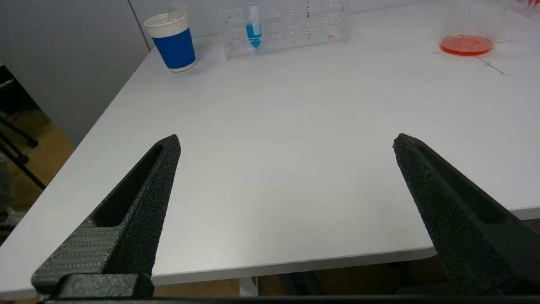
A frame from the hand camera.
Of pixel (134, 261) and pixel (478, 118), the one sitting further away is pixel (478, 118).
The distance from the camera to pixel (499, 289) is sixty-four millimetres.
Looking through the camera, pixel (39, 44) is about seven hundred twenty-five millimetres away.
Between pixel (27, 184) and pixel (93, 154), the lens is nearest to pixel (93, 154).
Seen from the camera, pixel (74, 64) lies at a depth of seven hundred sixty-nine millimetres.
